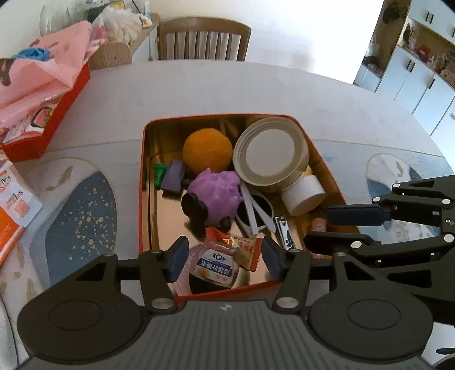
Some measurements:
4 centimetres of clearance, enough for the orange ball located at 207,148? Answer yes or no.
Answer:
no
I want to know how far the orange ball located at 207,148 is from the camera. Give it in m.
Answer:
Its depth is about 0.207 metres.
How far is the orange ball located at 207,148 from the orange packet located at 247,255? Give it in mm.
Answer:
Approximately 108 millimetres.
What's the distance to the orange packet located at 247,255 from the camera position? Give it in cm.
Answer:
18.3 centimetres.
